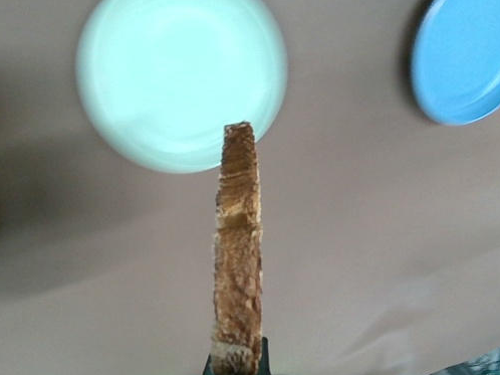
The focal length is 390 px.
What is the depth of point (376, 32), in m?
0.46
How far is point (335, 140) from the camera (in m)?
0.52
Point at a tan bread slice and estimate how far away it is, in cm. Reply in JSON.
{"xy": [237, 240], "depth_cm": 12.8}
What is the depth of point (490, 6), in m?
0.48
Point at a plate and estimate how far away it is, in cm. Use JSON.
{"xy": [480, 36], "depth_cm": 49.9}
